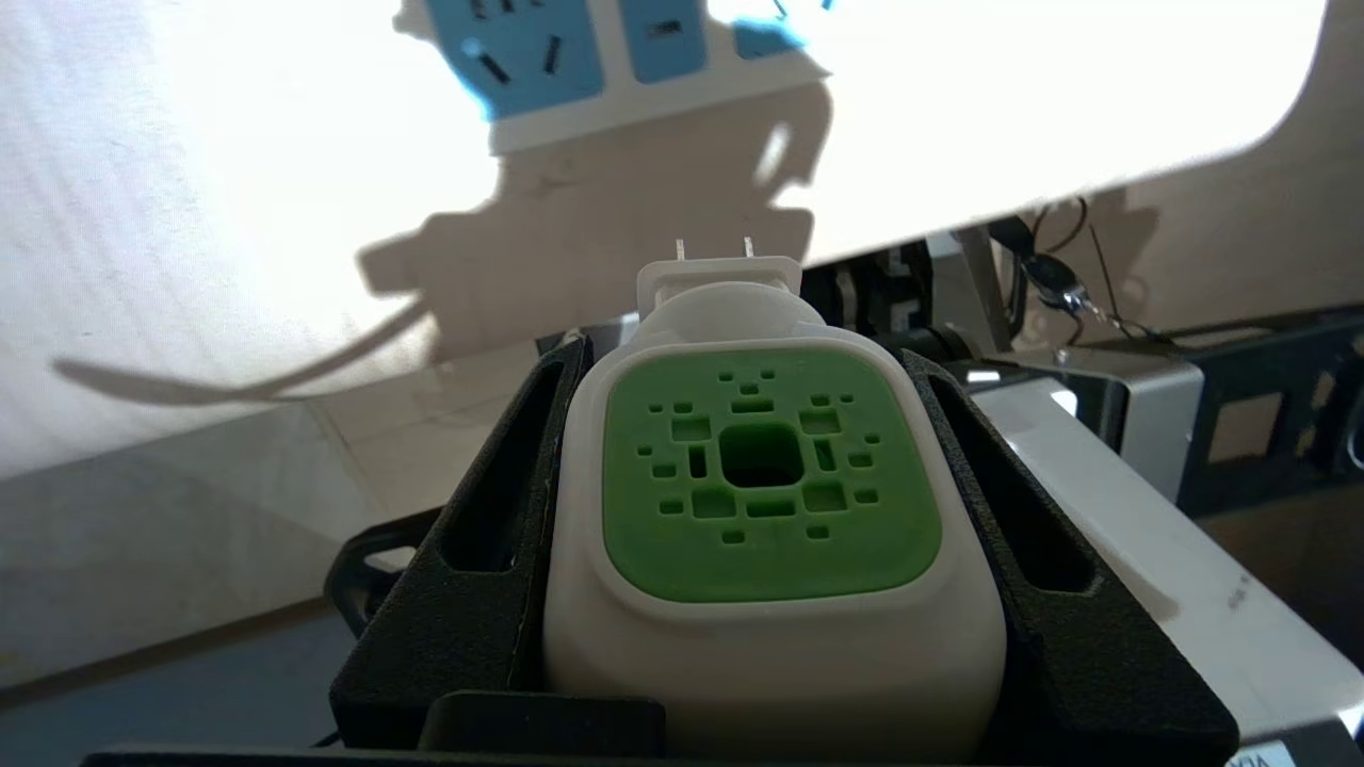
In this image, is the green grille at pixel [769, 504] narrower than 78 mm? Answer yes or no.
yes

